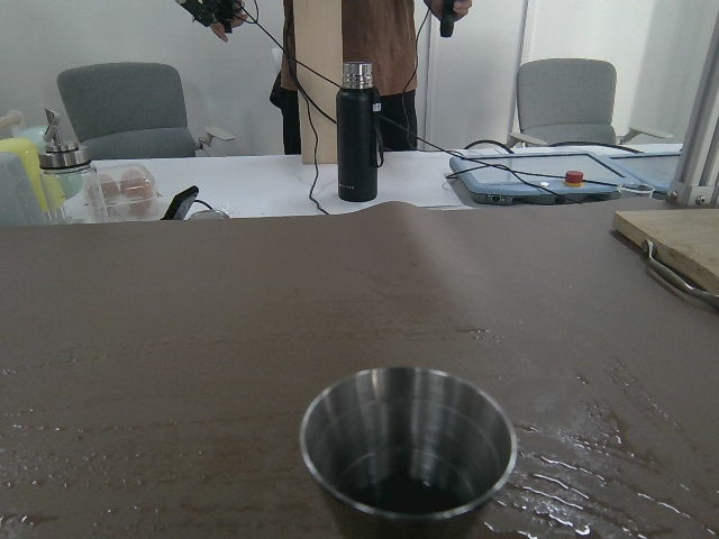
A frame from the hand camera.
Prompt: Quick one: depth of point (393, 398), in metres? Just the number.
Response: 0.139

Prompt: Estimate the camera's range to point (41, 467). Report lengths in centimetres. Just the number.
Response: 25.4

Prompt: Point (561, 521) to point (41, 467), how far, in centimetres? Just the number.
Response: 24.5

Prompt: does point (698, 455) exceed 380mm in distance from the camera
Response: no

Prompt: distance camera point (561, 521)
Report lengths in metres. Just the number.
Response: 0.226

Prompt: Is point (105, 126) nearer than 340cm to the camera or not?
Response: yes

